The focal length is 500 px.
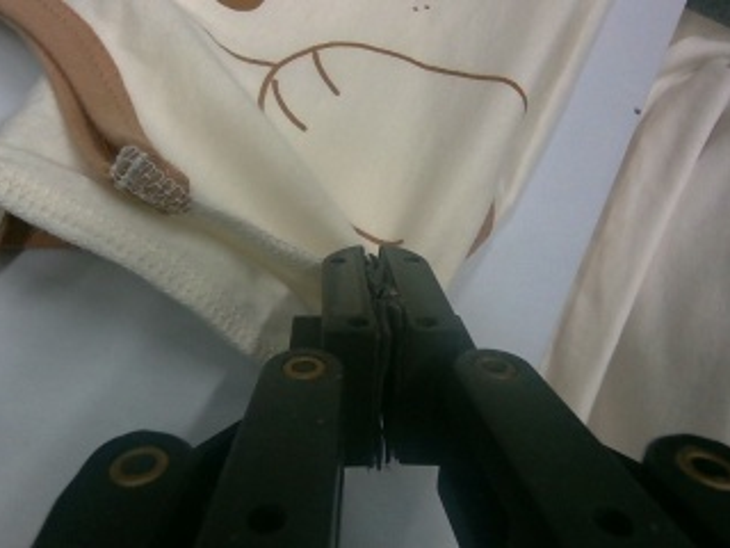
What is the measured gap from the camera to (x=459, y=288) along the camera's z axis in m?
0.121

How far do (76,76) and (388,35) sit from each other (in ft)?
0.290

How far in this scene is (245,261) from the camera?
9.2 centimetres

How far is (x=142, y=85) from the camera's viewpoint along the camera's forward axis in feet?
0.308

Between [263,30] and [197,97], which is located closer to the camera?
[197,97]

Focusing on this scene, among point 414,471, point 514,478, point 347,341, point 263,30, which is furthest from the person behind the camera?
point 263,30

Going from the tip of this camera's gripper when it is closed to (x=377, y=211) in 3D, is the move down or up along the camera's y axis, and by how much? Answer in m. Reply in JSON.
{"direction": "up", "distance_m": 0.023}

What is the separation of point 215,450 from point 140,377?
4.3 centimetres

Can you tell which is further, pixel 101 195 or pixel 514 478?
pixel 101 195

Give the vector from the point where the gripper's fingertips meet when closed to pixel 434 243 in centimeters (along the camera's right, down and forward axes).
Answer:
(1.6, -1.5, 0.7)

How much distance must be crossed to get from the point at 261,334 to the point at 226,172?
0.033 m

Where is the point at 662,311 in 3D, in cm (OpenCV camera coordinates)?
(9.2, 1.2, 16.1)

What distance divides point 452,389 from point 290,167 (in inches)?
2.07

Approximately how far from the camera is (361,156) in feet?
0.417

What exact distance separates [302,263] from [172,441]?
0.043 meters

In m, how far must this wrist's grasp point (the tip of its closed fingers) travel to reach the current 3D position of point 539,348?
0.043

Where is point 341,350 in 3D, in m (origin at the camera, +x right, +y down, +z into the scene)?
(-0.004, 0.012, 0.077)

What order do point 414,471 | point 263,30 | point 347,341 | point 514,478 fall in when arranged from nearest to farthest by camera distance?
point 514,478 → point 347,341 → point 414,471 → point 263,30

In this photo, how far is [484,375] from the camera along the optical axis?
0.234ft

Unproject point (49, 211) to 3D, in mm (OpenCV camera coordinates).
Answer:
(-48, -10, 72)

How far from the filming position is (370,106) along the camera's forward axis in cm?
13.3

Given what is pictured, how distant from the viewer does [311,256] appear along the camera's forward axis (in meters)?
0.095

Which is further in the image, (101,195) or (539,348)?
(539,348)

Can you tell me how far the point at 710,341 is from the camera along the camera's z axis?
14.7 cm

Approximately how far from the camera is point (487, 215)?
12.9 centimetres

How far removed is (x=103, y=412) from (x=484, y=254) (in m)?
0.093

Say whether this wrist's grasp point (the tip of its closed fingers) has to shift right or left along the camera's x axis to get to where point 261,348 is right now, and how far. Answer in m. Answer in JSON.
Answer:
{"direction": "left", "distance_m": 0.019}
